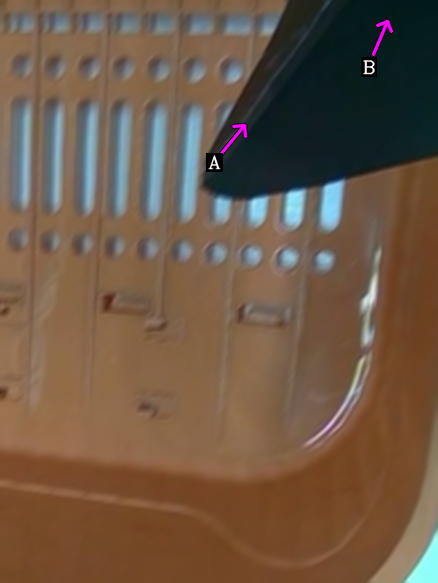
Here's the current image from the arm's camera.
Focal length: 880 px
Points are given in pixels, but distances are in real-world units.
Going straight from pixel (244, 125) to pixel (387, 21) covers 3 centimeters.
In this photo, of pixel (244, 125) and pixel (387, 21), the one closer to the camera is pixel (387, 21).
